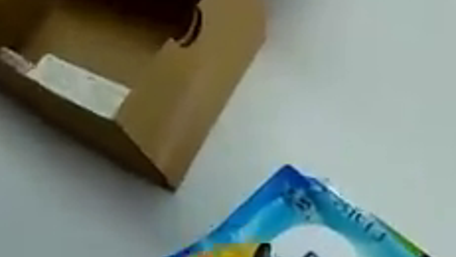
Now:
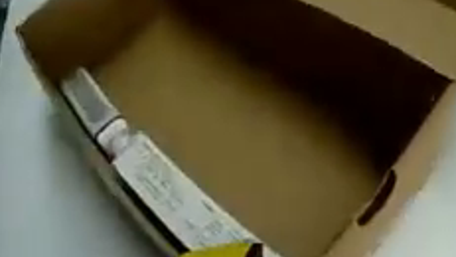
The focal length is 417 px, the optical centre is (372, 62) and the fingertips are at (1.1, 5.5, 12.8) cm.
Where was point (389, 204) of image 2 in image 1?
[213, 45]
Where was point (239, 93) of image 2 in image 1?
[121, 32]
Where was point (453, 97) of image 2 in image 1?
out of view
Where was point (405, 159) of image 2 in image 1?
[207, 1]
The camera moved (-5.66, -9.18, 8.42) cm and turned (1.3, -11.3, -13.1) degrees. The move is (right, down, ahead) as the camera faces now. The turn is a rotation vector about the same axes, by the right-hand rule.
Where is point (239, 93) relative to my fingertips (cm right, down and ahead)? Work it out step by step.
In image 1: (121, 32)
Lens distortion: too large to triangulate
Estimated depth ~ 30.7 cm
Right of the camera ~ -10.2 cm
Down from the camera ~ 2.4 cm
From the fingertips = (right, down, depth) - fingertips = (-10.2, 2.4, 30.7) - (1.1, 5.5, 12.8) = (-11.3, -3.1, 17.9) cm
Would the fingertips close on that exact spot? no
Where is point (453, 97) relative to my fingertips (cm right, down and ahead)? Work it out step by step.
In image 1: out of view, so can't triangulate
Estimated depth ~ 20.7 cm
Right of the camera = (x - centre x) * depth / focal length = (453 - 372) * 20.7 / 417 = 4.0 cm
Down from the camera = (y - centre y) * depth / focal length = (97 - 62) * 20.7 / 417 = 1.7 cm
From the fingertips = (right, down, depth) - fingertips = (4.0, 1.7, 20.7) - (1.1, 5.5, 12.8) = (2.9, -3.8, 7.9) cm
Would the fingertips close on that exact spot? no
